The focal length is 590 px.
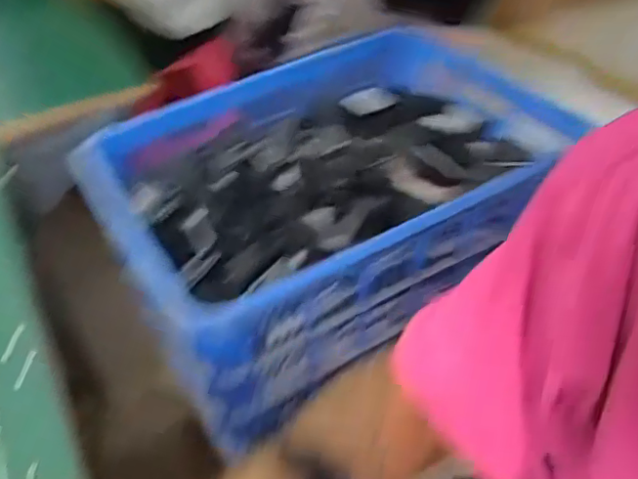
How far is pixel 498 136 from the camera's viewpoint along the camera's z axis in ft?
2.83

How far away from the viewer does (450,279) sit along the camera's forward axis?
31.07 inches

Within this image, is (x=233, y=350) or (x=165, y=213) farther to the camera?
(x=165, y=213)

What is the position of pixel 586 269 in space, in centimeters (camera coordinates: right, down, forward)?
(12.6, 1.4, 28.6)

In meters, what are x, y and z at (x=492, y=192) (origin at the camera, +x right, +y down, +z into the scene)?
(0.197, -0.054, 0.685)

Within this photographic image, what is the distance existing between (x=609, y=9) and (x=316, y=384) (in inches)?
83.21

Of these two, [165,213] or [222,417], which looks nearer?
[222,417]

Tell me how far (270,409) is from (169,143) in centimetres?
41.7

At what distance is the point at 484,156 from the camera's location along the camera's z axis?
836mm

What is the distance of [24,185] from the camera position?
0.80 metres

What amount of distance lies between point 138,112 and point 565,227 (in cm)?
68.5

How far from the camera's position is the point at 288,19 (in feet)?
5.11

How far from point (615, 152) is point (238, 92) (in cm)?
67.0

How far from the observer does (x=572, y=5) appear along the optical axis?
7.507ft

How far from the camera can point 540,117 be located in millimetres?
884

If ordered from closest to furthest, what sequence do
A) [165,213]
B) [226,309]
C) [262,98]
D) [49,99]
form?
[226,309] < [165,213] < [262,98] < [49,99]

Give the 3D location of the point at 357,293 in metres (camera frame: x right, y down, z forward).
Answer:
(0.046, 0.066, 0.715)

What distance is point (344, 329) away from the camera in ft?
2.45

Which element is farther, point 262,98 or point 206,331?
point 262,98

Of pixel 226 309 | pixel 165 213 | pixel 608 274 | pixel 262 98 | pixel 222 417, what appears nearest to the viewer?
pixel 608 274

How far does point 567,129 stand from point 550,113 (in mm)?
41

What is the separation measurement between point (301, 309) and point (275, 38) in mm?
1095

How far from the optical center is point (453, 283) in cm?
79.4
